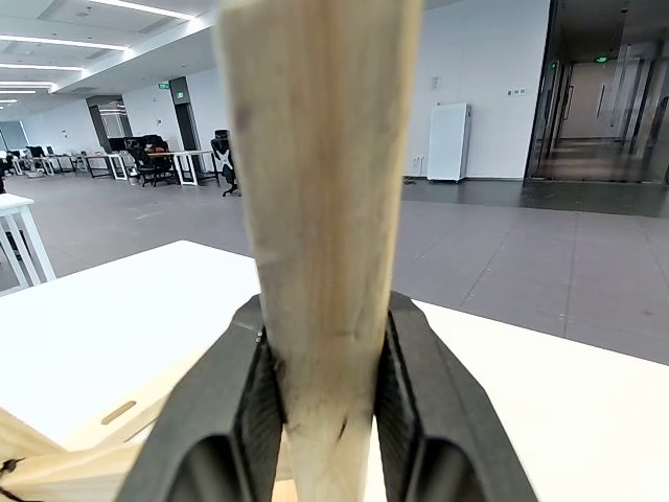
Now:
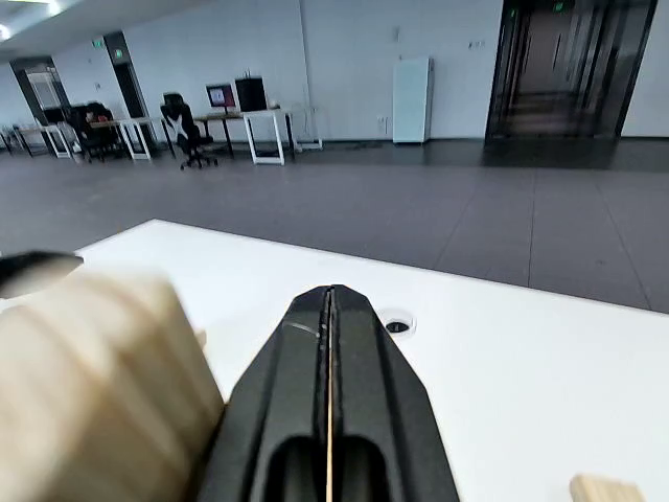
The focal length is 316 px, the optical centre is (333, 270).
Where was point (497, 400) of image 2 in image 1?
hidden
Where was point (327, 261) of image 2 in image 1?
hidden
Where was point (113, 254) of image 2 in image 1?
[138, 265]
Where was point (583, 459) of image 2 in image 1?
out of view
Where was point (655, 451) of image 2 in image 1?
out of view
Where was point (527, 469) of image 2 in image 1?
out of view
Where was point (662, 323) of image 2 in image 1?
out of view
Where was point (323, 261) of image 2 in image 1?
hidden
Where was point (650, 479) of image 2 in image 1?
out of view
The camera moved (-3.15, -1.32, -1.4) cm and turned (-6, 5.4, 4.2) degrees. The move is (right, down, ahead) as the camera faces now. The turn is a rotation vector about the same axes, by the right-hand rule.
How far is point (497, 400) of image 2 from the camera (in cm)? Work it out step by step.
Same point in image 1: hidden, so can't triangulate
Depth by eye ~ 28.0 cm
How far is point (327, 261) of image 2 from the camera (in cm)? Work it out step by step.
Same point in image 1: hidden, so can't triangulate
Depth by eye ~ 53.0 cm
